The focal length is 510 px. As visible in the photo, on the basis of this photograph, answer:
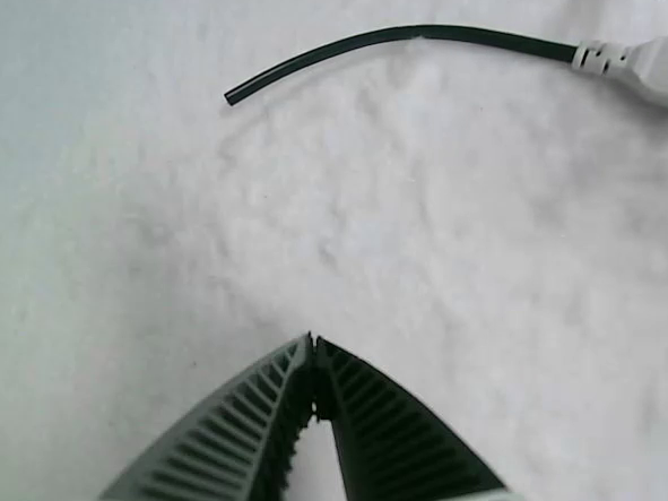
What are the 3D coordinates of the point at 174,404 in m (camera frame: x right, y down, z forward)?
(-0.049, 0.047, 0.157)

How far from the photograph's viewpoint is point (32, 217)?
18.3cm

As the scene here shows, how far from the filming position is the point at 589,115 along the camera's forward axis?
0.467ft

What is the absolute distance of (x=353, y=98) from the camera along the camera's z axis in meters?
0.16

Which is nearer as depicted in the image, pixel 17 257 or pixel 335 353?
pixel 335 353

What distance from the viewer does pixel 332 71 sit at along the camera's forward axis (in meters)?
0.16

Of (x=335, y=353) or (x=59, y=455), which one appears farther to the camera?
(x=59, y=455)

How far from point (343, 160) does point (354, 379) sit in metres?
0.07

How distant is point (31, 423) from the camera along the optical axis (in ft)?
0.55

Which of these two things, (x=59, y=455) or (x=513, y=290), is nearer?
(x=513, y=290)

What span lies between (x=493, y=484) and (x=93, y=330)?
13.6 cm

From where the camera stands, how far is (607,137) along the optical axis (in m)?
0.14

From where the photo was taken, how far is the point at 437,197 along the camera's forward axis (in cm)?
14.9

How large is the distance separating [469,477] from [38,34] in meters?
0.21

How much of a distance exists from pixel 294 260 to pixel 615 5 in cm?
11.6

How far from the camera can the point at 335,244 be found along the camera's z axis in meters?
0.15

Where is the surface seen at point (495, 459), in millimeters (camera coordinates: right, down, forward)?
(42, 54, 135)
